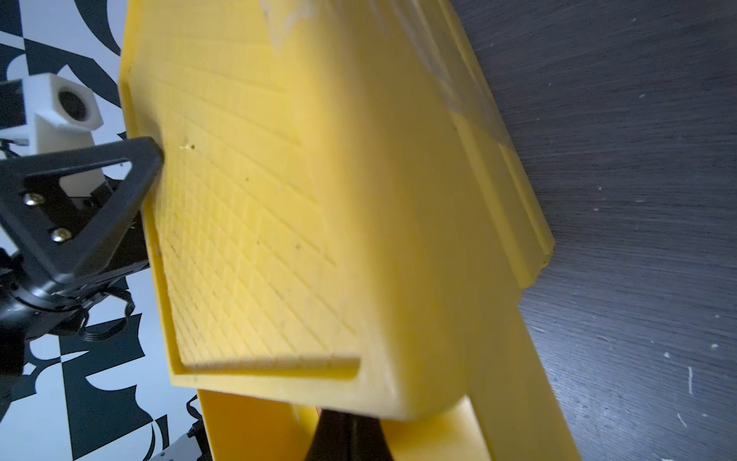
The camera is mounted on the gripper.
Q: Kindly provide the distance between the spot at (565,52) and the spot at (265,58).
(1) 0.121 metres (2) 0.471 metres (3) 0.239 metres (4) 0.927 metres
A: 3
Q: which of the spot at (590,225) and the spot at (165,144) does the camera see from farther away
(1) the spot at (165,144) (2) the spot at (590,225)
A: 2
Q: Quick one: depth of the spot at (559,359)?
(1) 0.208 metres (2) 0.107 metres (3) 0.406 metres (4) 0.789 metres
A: 1
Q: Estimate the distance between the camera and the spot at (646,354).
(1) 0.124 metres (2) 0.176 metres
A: 2
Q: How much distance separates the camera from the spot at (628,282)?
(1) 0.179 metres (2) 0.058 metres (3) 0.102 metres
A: 1
